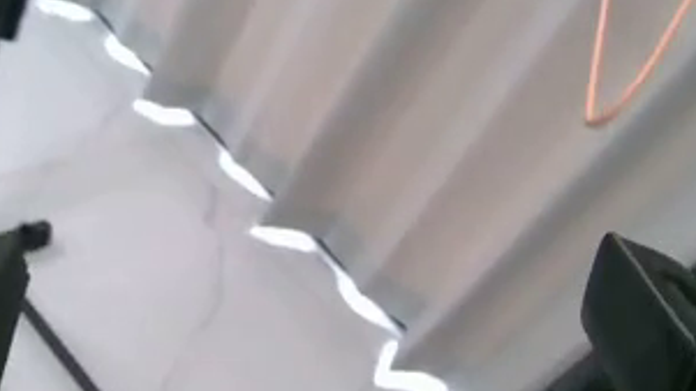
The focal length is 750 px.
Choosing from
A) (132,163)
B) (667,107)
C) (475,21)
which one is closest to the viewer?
(667,107)

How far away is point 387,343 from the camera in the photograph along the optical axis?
150.4 cm

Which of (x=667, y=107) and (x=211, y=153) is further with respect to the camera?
(x=211, y=153)

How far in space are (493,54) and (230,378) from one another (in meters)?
0.696

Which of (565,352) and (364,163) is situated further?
(364,163)

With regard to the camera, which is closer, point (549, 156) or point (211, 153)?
point (549, 156)

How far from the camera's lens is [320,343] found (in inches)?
55.91

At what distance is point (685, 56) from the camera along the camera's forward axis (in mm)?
1102

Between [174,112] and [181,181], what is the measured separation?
0.712 feet

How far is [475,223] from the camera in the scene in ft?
4.534

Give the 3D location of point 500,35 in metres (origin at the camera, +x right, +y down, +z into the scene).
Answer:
(0.242, -0.254, 1.282)

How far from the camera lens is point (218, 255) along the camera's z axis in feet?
4.770

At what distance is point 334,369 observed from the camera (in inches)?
54.80

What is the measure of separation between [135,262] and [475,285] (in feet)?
1.992

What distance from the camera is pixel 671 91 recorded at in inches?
43.85

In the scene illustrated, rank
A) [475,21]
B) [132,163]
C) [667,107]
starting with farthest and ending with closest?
[132,163]
[475,21]
[667,107]

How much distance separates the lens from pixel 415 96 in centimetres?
139.8

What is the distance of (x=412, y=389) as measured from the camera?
1450 millimetres

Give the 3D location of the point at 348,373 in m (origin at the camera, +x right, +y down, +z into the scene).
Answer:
(0.000, 0.338, 1.400)

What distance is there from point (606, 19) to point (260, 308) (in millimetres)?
752

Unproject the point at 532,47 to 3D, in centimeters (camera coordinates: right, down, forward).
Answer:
(28.4, -22.7, 124.4)

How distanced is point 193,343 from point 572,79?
74.8cm

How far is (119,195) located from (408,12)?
63.3cm
